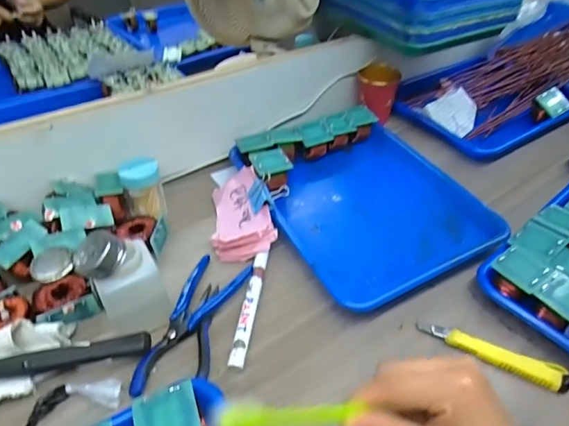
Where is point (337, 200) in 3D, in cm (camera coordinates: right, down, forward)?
(7.4, -1.8, 57.1)

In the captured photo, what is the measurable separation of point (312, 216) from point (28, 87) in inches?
21.94

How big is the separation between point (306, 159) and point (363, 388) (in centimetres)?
43.8

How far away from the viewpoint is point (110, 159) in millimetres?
563

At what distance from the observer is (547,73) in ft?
2.626

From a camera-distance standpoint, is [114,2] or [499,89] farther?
[114,2]

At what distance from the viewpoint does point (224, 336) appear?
421 millimetres

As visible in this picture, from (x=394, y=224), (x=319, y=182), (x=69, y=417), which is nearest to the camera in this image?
(x=69, y=417)

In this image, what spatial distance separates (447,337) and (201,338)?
0.239 m

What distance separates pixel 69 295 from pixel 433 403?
362 mm

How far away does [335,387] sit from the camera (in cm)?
36.1

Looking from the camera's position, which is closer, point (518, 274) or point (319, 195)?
point (518, 274)

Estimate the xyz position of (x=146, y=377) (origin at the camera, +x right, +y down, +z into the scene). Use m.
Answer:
(-0.122, 0.147, 0.384)

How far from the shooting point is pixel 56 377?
393 millimetres

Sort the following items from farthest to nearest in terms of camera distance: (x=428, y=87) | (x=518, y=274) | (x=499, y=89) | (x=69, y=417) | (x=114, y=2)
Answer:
(x=114, y=2)
(x=428, y=87)
(x=499, y=89)
(x=518, y=274)
(x=69, y=417)

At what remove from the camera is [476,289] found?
44.2cm

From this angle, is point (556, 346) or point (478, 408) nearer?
point (478, 408)

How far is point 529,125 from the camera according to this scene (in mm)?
741

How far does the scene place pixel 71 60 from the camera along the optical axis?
81.6cm

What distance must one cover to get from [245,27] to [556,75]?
61.7 cm

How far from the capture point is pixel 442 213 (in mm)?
544

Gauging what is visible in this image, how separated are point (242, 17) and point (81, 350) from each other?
539 mm

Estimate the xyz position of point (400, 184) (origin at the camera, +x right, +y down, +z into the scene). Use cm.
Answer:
(17.1, -4.3, 60.2)
